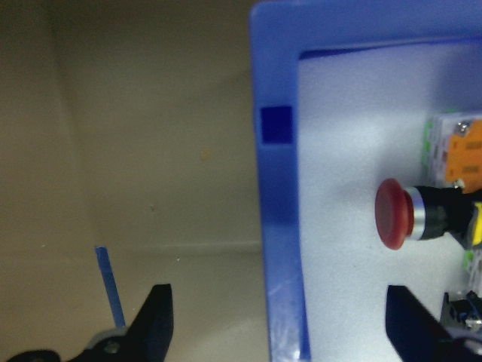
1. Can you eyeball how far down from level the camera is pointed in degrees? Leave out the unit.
71
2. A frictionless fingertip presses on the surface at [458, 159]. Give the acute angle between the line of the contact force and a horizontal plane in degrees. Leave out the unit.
87
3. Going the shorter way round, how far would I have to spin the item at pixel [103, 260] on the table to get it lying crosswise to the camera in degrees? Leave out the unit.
84
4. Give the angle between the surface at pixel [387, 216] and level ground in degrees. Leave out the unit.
86
